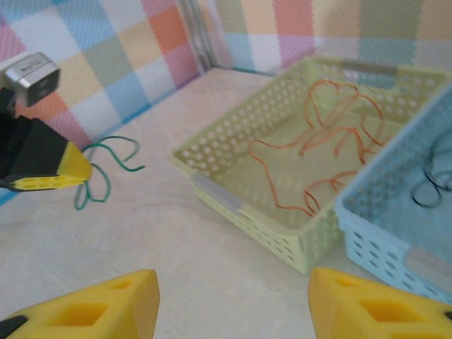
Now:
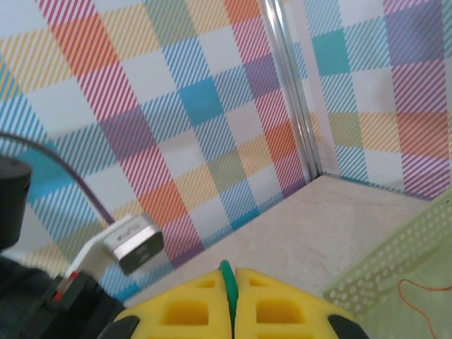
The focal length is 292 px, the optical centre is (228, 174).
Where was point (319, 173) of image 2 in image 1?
[213, 67]
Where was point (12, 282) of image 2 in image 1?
moved
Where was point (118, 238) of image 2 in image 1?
moved
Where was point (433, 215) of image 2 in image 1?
[287, 83]
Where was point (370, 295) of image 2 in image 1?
[227, 156]
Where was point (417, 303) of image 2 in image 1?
[266, 159]
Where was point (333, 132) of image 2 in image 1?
[220, 18]
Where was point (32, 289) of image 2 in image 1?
moved
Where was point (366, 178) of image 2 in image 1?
[253, 67]
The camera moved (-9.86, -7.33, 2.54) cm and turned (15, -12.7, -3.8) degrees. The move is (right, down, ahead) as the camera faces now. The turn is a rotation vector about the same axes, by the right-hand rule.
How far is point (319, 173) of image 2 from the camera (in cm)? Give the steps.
Match in image 1: (213, 67)
Lens distortion: small
Corrected for the turn = (213, 67) rotated by (-15, 12.7, 3.8) degrees = (282, 148)
Disparity in x = 282 − 319 = -37 px
Pixels from centre = 282 − 228 = 54 px
Depth = (focal length × move right − pixels from centre × move ahead) / disparity = (292 × (-9.86) − 54 × 2.54) / (-37) = (-2879.12 − 137.16) / (-37) = -3016.28 / (-37) = 81.5 cm
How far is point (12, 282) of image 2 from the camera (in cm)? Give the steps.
Match in image 1: it moved, so can't triangulate
Depth ≈ 19.9 cm
